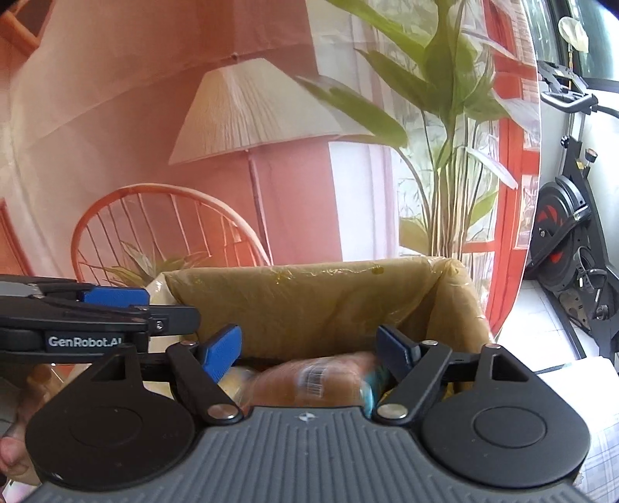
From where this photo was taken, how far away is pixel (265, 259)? 45.1 cm.
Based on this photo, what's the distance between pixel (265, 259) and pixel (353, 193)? 16.8 cm.
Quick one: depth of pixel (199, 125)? 34.5 cm.
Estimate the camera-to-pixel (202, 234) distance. 42.4 cm.
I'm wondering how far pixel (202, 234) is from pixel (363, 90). 31.3 cm.
